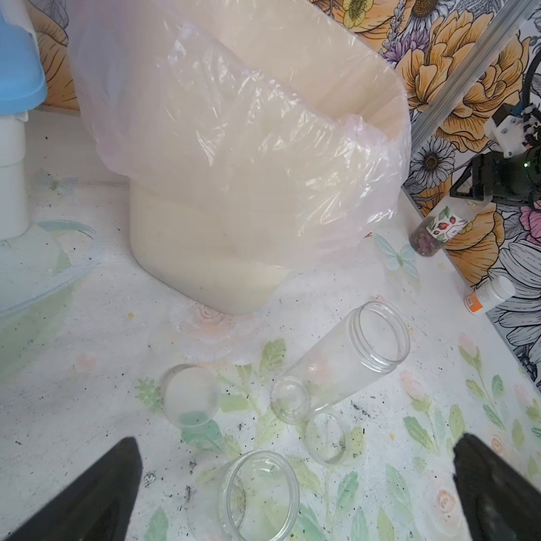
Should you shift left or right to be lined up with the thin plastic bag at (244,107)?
left
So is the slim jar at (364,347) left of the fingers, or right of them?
right
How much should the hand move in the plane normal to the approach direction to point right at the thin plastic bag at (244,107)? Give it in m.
left by 0.034 m, then up by 0.085 m
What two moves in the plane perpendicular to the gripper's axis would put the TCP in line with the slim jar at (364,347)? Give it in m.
right by 0.047 m, then down by 0.066 m
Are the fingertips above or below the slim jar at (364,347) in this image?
below
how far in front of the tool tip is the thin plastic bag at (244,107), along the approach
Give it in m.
0.148 m
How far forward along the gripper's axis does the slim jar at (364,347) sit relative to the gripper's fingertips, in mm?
130 mm
